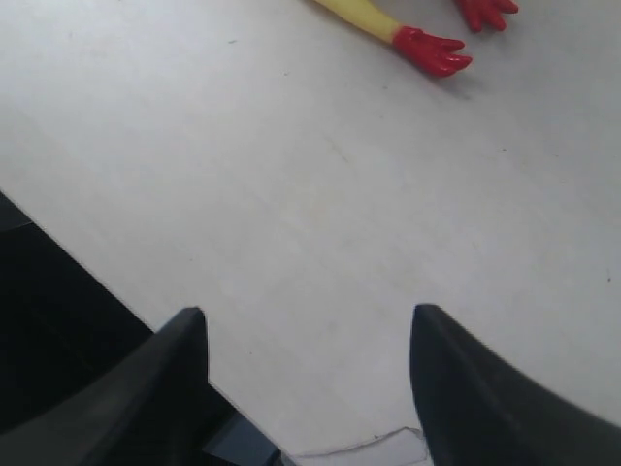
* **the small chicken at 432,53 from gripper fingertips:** 22 centimetres
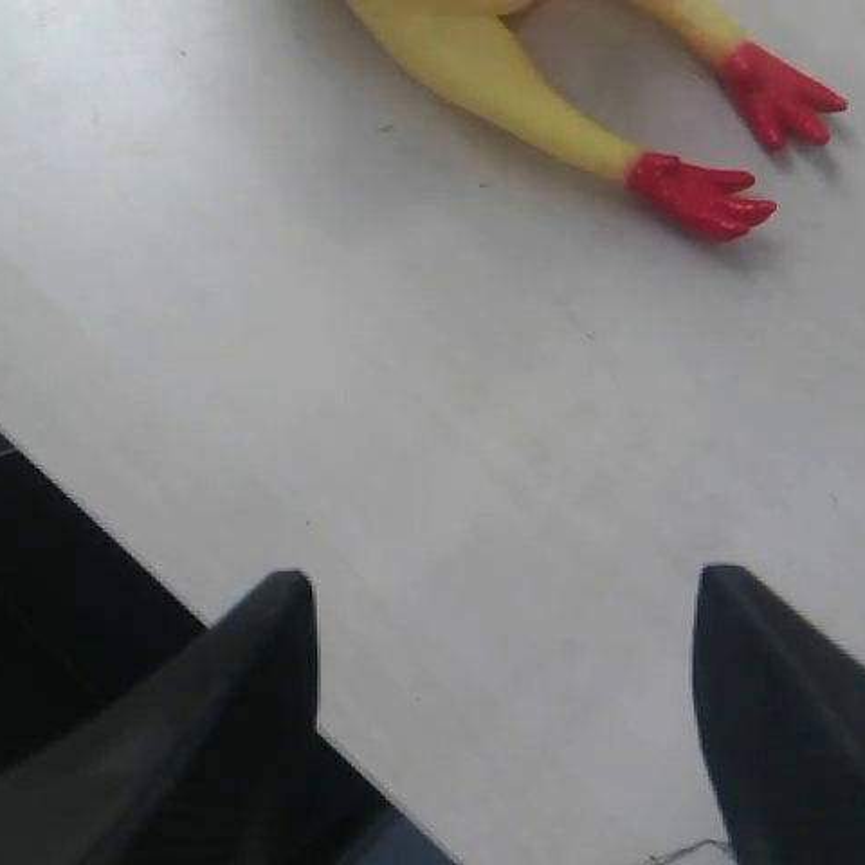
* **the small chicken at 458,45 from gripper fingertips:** 22 centimetres
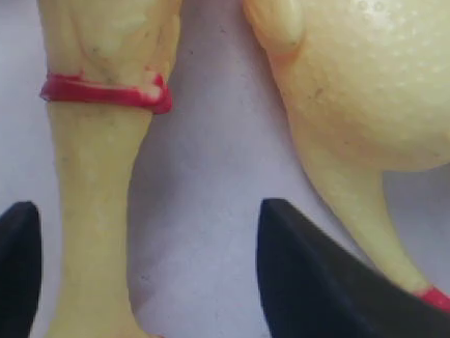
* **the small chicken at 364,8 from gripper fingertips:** 12 centimetres
